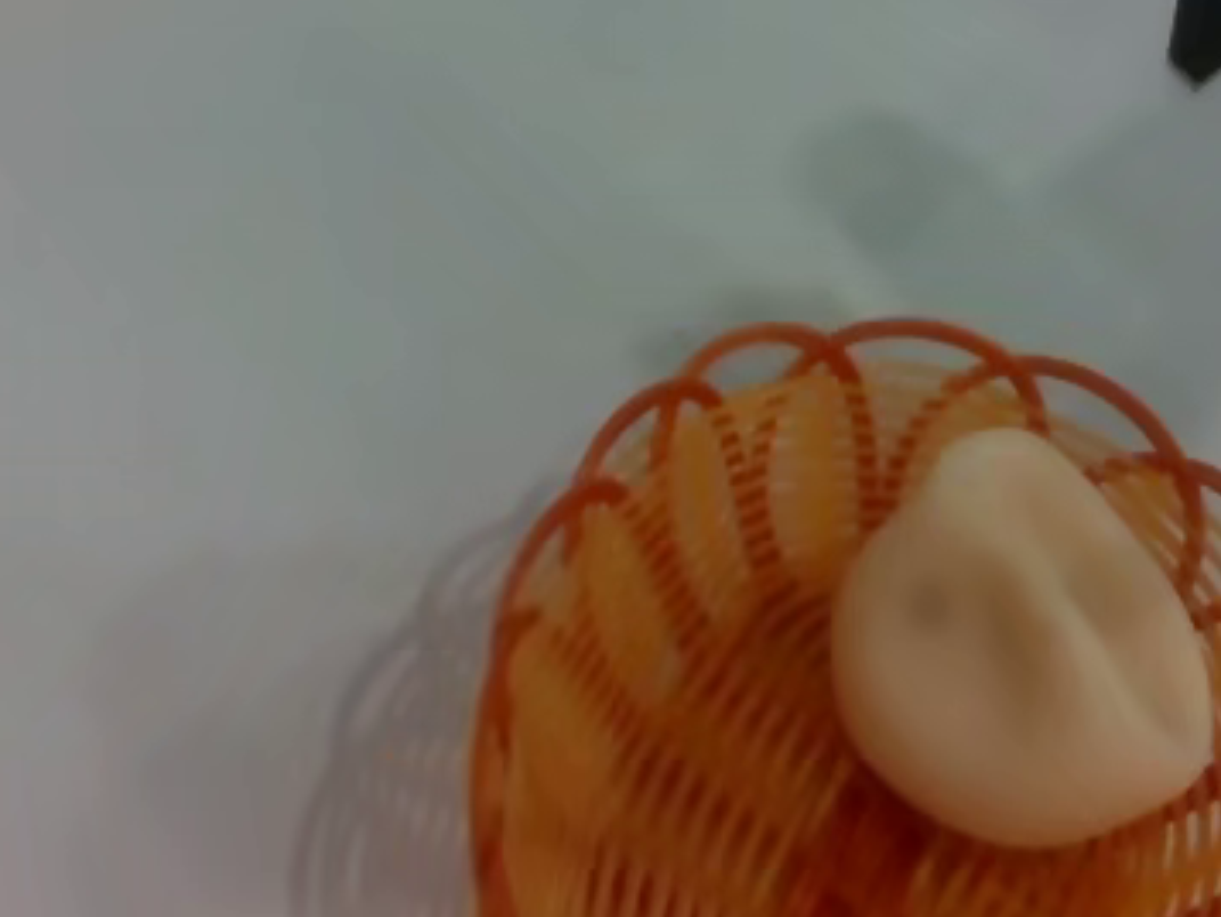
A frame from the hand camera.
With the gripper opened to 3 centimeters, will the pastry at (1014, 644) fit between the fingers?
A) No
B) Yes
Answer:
A
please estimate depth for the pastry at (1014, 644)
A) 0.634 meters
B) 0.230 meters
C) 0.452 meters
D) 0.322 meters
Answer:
D
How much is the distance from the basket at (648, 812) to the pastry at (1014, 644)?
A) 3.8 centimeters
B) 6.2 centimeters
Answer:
B
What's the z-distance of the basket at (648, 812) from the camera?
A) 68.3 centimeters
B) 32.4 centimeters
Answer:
B
